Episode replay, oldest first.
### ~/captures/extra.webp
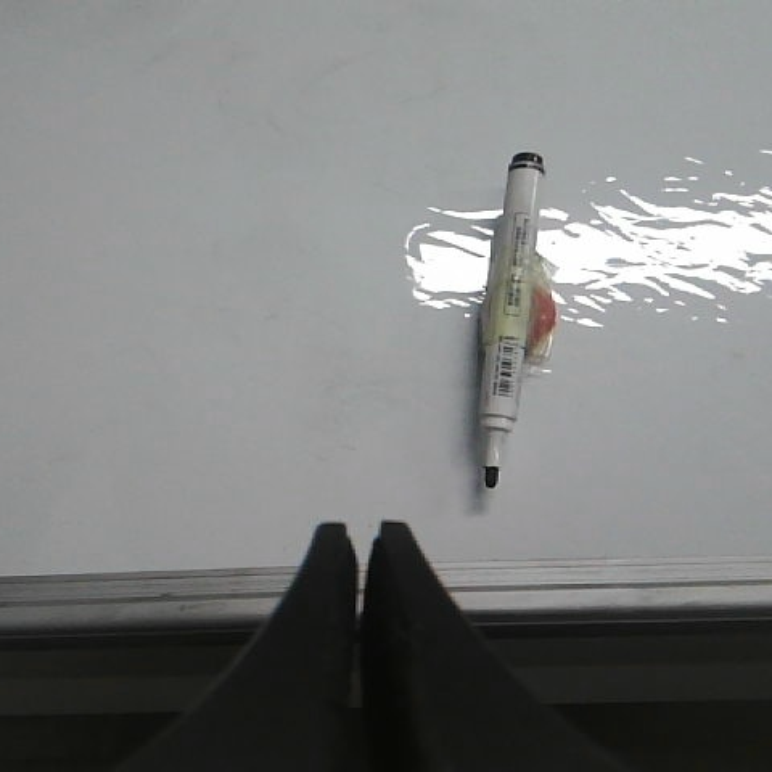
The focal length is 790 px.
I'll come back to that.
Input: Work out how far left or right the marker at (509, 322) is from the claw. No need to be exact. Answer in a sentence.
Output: The off-center distance of the marker at (509, 322) from the gripper centerline is 6 cm right.
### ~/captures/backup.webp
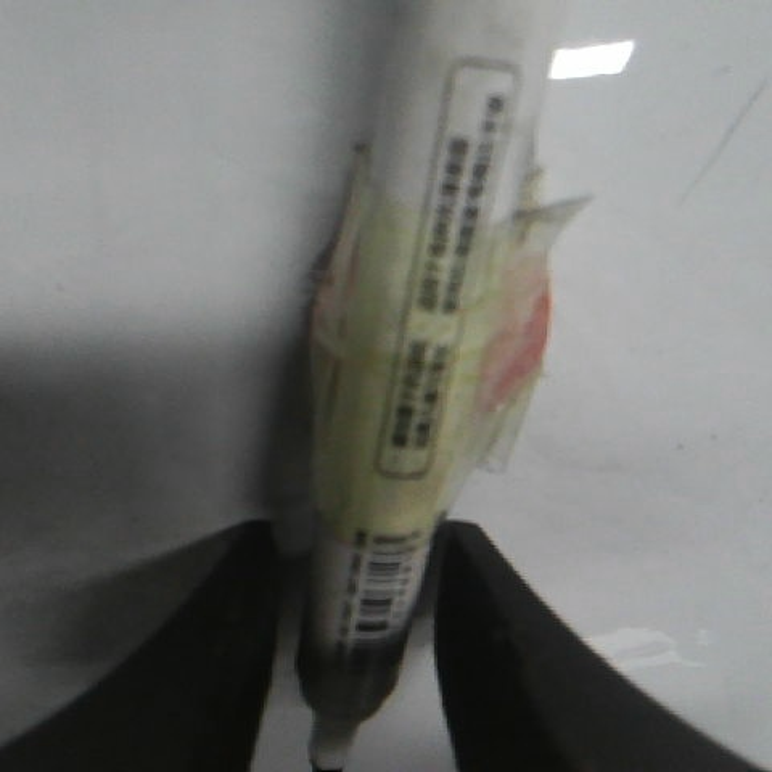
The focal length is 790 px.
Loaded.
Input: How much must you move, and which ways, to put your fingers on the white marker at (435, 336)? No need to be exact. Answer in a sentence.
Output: The fingertips will meet the white marker at (435, 336) after a gripper-frame move of 1 cm right, 4 cm up and 2 cm back.
